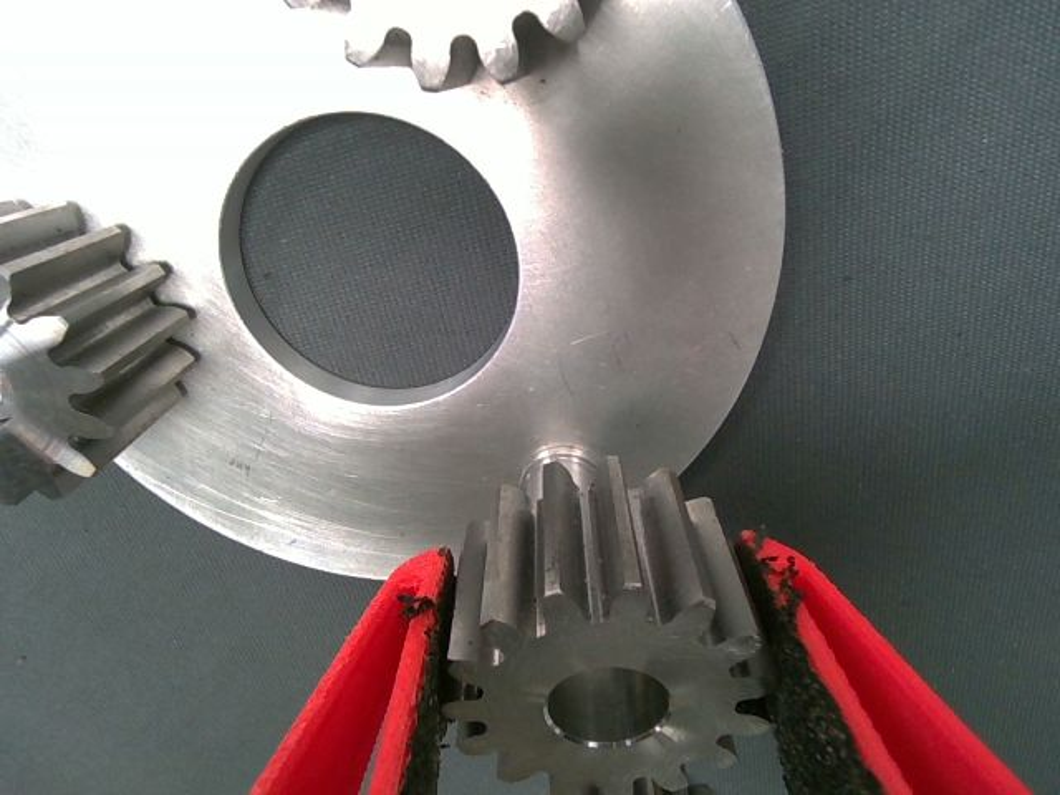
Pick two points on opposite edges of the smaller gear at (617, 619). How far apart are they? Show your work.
Actual size ≈ 3.6 cm
Opposite edges: (454, 619), (754, 619)
Size in pixels = 754 − 454 = 300 px
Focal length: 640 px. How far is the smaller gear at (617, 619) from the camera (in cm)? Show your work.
Distance = focal length × actual size ÷ size in pixels = 640 × 3.6 ÷ 300 = 7.7 cm
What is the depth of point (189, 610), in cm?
15.6
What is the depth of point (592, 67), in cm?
9.2
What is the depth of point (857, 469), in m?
0.13
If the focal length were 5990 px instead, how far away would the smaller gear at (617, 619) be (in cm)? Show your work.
Distance = focal length × actual size ÷ size in pixels = 5990 × 3.6 ÷ 300 = 71.9 cm
